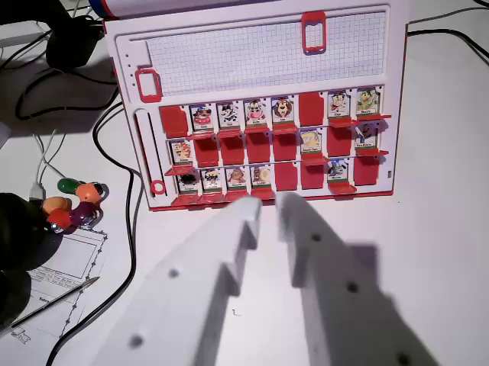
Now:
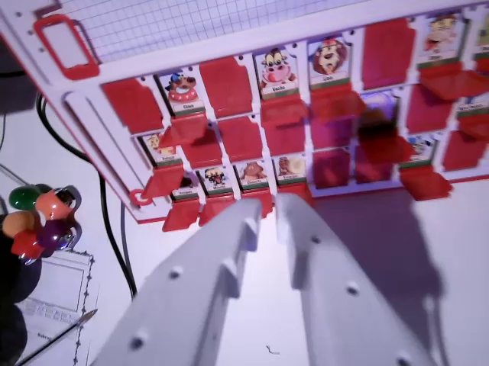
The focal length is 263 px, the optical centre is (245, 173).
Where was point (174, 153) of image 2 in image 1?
[188, 157]
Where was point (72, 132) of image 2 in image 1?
[131, 133]
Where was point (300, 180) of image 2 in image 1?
[267, 186]
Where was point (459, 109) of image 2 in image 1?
[357, 145]
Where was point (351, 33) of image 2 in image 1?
[292, 96]
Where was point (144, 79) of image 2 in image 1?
[183, 107]
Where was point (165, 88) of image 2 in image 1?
[193, 114]
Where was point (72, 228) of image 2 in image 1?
[97, 211]
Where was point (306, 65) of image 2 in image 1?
[271, 111]
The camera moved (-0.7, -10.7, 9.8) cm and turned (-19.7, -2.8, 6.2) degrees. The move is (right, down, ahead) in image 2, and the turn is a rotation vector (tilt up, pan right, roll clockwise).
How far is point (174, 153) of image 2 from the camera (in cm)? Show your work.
Same point in image 1: (188, 157)
Lens distortion: small
Corrected for the turn = (188, 157) rotated by (19.7, 2.8, -6.2) degrees = (191, 68)
Disparity in y = 68 - 153 = -85 px
Pixels from centre = 68 - 173 = -105 px
Depth = (focal length * move down - pixels from centre * move ahead) / disparity = (263 * (-10.7) - (-105) * 9.8) / (-85) = (-2814.1 - (-1029)) / (-85) = -1785.1 / (-85) = 21.0 cm
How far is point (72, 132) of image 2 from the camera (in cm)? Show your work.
Same point in image 1: (131, 133)
Lens distortion: small
Corrected for the turn = (131, 133) rotated by (19.7, 2.8, -6.2) degrees = (125, 47)
Disparity in y = 47 - 132 = -85 px
Pixels from centre = 47 - 173 = -126 px
Depth = (focal length * move down - pixels from centre * move ahead) / disparity = (263 * (-10.7) - (-126) * 9.8) / (-85) = (-2814.1 - (-1234.8)) / (-85) = -1579.3 / (-85) = 18.6 cm
